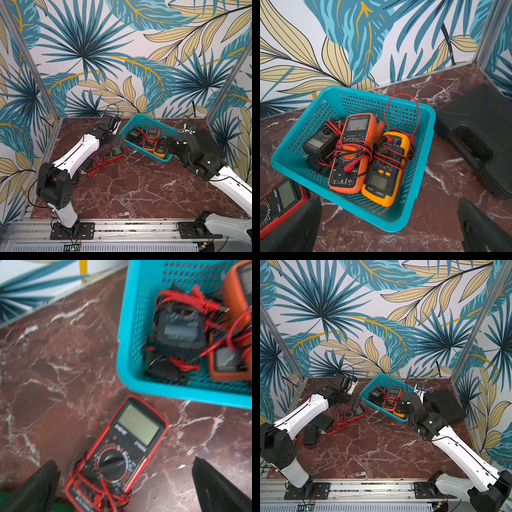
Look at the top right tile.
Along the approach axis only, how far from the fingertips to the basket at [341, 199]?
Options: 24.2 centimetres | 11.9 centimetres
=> 11.9 centimetres
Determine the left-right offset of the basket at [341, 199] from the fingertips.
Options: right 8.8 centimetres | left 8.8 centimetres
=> left 8.8 centimetres
